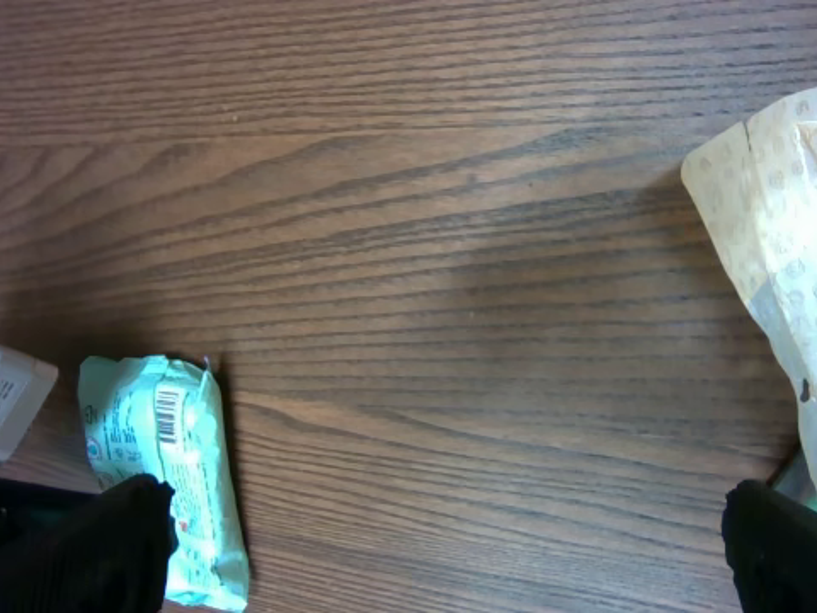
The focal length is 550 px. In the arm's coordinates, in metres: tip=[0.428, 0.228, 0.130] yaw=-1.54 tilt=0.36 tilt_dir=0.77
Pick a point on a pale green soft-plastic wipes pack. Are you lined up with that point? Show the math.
Pale green soft-plastic wipes pack: pixel (150, 397)
Spot straight below the gripper: (546, 338)
Offset right in the picture: about -0.175 m
Offset up in the picture: about -0.033 m
Picture right, in the arm's axes = (cos(yaw), sin(yaw)) = (cos(-1.54), sin(-1.54)) = (0.031, -1.000)
Picture up, in the arm's axes = (-sin(yaw), cos(yaw)) = (1.000, 0.031)
Move = offset right * picture right + offset up * picture up = -0.175 * (0.031, -1.000) + (-0.033) * (1.000, 0.031) = (-0.038, 0.174) m
Goal = tip + move = (0.428, 0.228) + (-0.038, 0.174) = (0.390, 0.402) m
Distance to move = sqrt((-0.038)^2 + 0.174^2) = 0.178 m
Lined up (within 0.02 m)? 0.178 >= 0.02, so no
